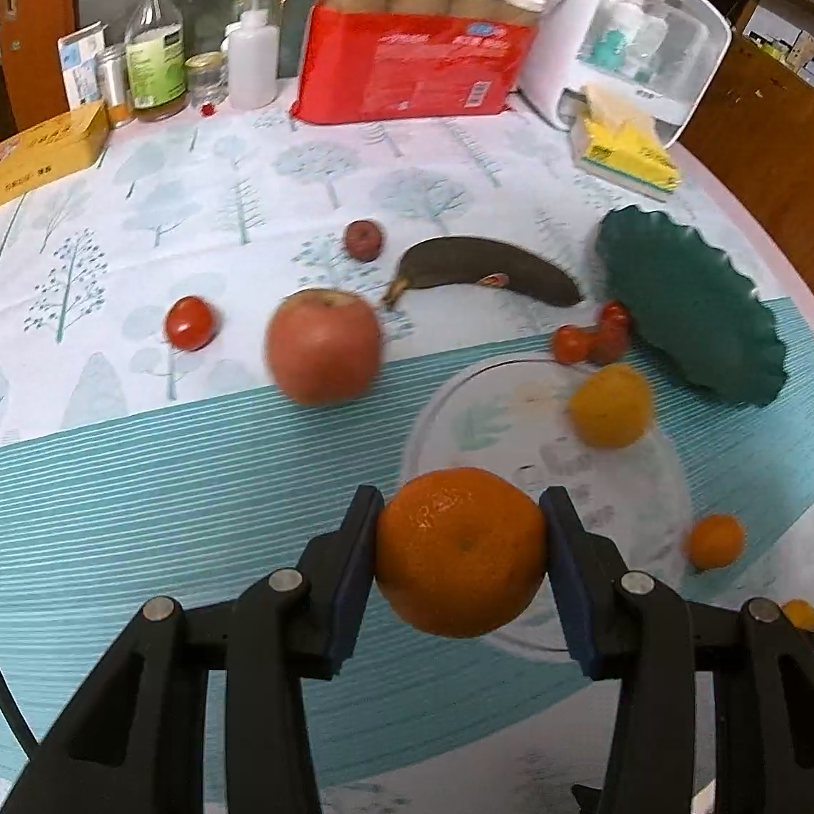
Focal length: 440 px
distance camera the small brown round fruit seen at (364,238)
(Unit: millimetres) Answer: 296 millimetres
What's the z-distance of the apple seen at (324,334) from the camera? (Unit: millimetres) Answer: 212 millimetres
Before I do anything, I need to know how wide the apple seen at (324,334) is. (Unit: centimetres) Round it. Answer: 6 centimetres
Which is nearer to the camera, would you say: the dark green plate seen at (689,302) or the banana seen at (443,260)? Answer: the banana
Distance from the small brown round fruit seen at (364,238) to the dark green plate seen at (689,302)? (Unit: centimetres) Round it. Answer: 31 centimetres
